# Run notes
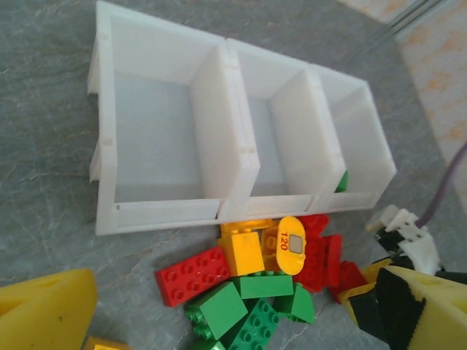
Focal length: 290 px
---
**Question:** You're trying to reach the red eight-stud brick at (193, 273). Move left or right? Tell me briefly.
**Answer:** Hmm, left.

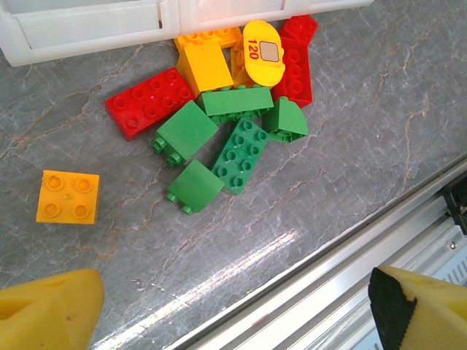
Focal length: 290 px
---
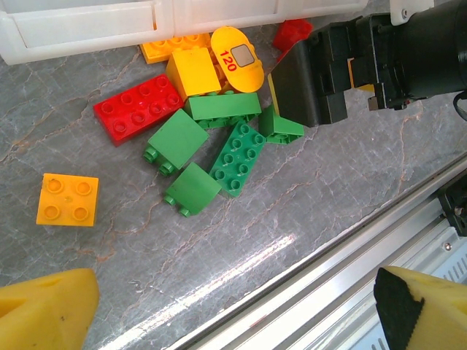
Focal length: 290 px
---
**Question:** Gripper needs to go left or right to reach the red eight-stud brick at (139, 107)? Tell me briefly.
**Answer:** My answer: left.

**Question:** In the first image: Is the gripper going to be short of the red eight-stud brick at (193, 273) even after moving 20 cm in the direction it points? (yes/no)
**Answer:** no

